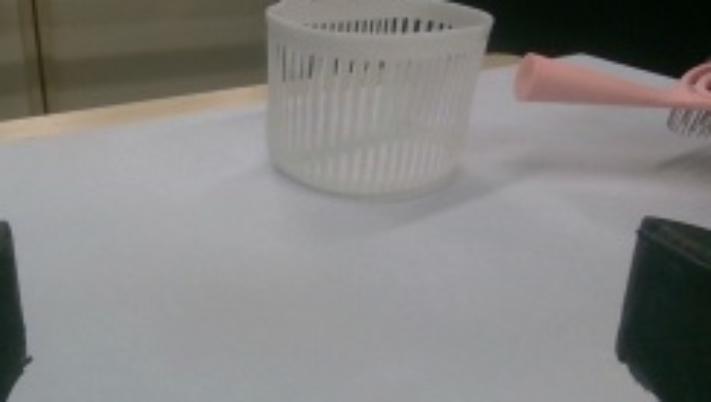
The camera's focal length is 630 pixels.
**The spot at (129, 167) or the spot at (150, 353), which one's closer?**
the spot at (150, 353)

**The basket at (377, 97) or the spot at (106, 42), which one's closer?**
the basket at (377, 97)

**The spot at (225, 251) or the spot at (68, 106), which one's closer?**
the spot at (225, 251)

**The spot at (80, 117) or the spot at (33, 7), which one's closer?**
the spot at (80, 117)

